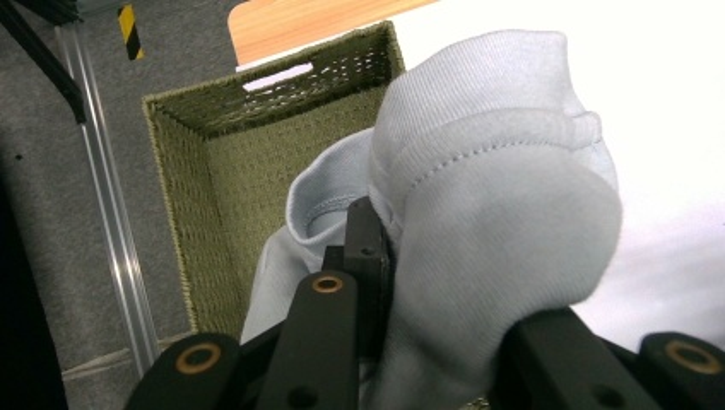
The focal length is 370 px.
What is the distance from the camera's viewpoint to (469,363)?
69 mm

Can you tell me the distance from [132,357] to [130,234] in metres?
0.369

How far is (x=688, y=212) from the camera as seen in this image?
1.396ft

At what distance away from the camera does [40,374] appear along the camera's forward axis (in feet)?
3.520

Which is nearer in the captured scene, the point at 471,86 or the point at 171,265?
the point at 471,86

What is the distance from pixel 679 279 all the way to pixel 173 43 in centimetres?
136.3

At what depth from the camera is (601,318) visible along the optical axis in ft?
1.392

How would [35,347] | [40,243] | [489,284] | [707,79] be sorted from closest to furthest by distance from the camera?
[489,284], [707,79], [35,347], [40,243]

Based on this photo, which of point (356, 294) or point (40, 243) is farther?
point (40, 243)

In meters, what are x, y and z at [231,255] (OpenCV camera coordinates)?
(-0.161, 0.062, 0.456)

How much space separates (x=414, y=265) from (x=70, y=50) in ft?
5.071

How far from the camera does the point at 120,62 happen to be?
1.183 metres

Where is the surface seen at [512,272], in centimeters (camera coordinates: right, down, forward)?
(2.6, 1.2, 6.5)

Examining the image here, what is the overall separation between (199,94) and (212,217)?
0.460 feet

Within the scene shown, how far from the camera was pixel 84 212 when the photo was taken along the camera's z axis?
1.161 m

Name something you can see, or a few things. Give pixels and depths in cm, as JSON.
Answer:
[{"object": "cloth", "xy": [496, 212], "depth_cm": 6.7}, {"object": "basket", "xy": [183, 180], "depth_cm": 39.1}]

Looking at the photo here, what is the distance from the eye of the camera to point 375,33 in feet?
1.169

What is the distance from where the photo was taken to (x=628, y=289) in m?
0.424
